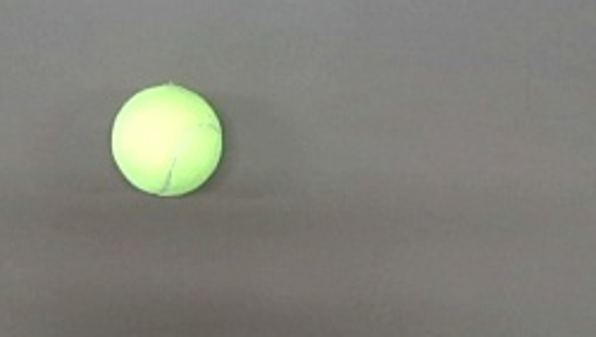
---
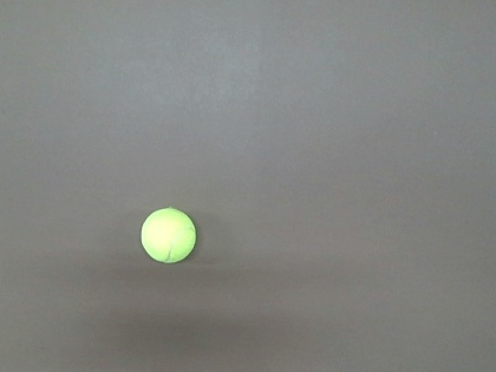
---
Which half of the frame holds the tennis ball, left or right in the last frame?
left
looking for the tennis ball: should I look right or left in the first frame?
left
